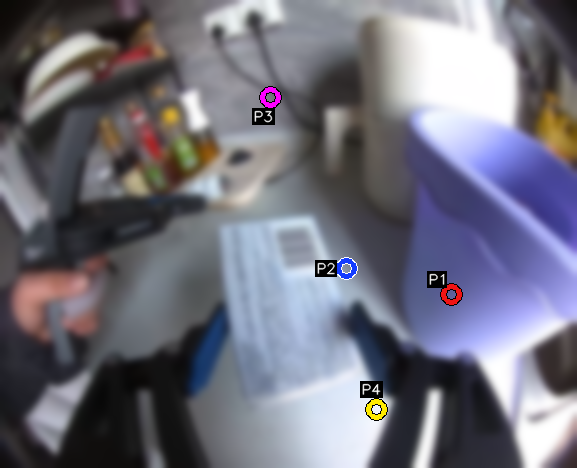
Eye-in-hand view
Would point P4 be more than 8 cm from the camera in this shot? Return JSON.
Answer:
{"estimate": true}
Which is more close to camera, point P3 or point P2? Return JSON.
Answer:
{"estimate": "point P2"}
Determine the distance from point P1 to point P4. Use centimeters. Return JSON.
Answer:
{"estimate_cm": 11.4}
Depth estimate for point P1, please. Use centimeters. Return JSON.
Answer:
{"estimate_cm": 10.3}
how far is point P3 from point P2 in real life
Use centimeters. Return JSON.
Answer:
{"estimate_cm": 40.2}
